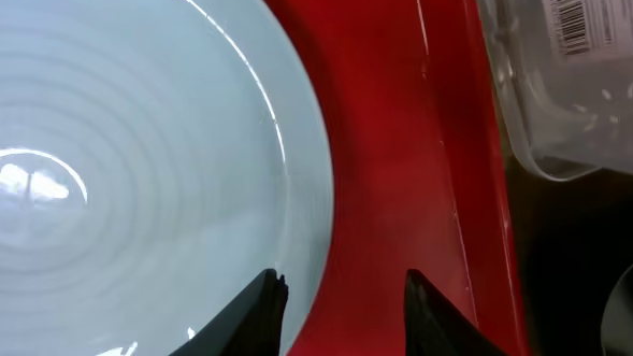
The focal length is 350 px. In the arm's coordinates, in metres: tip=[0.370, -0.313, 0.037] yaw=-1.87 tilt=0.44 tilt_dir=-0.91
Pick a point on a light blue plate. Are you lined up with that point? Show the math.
Light blue plate: at (129, 162)
Spot straight below the gripper: (321, 252)
Offset right in the image ≈ -0.063 m
Offset up in the image ≈ 0.031 m
Image right, in the arm's axes = (cos(yaw), sin(yaw)) = (cos(-1.87), sin(-1.87)) = (-0.295, -0.956)
Image up, in the arm's axes = (-sin(yaw), cos(yaw)) = (0.956, -0.295)
Move = offset right × image right + offset up × image up = -0.063 × (-0.295, -0.956) + 0.031 × (0.956, -0.295) = (0.048, 0.051) m
New position = tip + move = (0.370, -0.313) + (0.048, 0.051) = (0.418, -0.262) m
Distance to move = √(0.048² + 0.051²) = 0.070 m
Lined up (within 0.02 m)? 0.070 ≥ 0.02, so no
